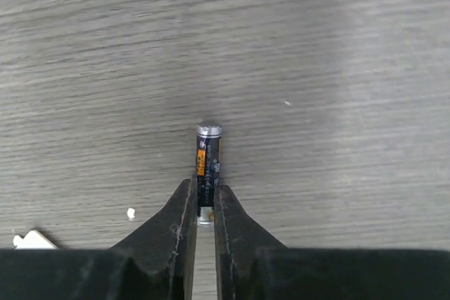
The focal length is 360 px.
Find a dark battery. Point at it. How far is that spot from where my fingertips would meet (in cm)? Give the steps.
Where the fingertips would meet: pixel (205, 193), depth ~ 14.9 cm
Dark battery: pixel (209, 129), depth ~ 14.5 cm
Forward = object depth - fingertip depth = 14.5 - 14.9 = -0.4 cm
Right of the fingertips ~ 0.2 cm
Down from the fingertips ~ -2.6 cm
Distance = sqrt(forward**2 + right**2 + down**2) = sqrt((-0.4)**2 + 0.2**2 + (-2.6)**2) = 2.6 cm
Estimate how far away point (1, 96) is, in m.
0.15
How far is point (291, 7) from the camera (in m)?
0.14
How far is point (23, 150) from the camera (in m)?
0.16
